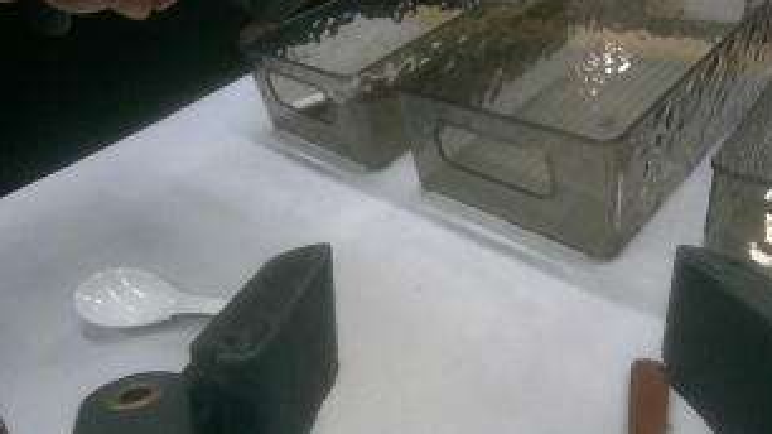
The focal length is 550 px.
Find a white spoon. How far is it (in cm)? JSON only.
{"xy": [127, 299], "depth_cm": 32.8}
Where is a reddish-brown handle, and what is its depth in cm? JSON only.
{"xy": [647, 374], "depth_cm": 23.5}
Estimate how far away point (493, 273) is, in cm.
30.8
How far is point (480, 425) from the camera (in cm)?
24.0
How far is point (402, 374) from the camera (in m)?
0.27
